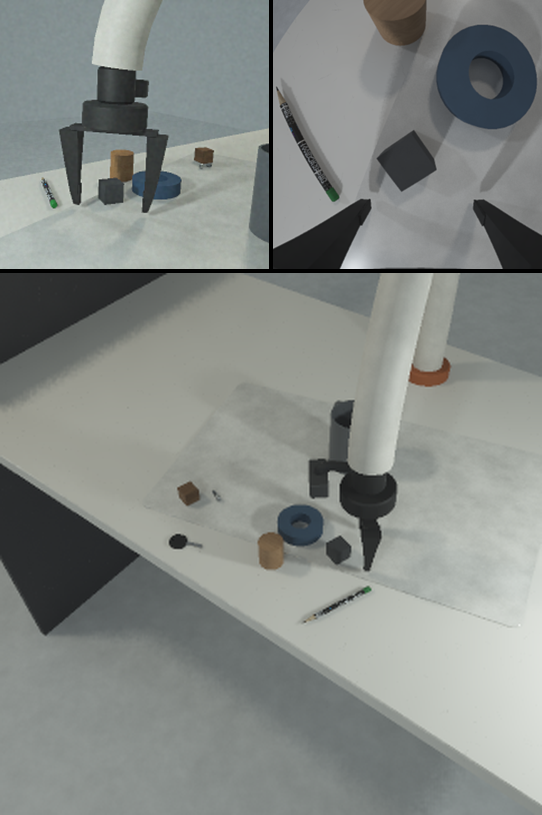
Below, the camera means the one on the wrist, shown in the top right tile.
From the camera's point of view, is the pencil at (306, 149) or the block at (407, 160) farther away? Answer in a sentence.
Comparing how far the block at (407, 160) and the pencil at (306, 149) are from the camera, the farther is the pencil.
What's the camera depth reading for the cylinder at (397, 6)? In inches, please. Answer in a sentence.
Seen from the camera, the cylinder at (397, 6) lies at a depth of 3.4 in.
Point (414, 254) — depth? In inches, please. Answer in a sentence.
Point (414, 254) has a depth from the camera of 5.8 in.
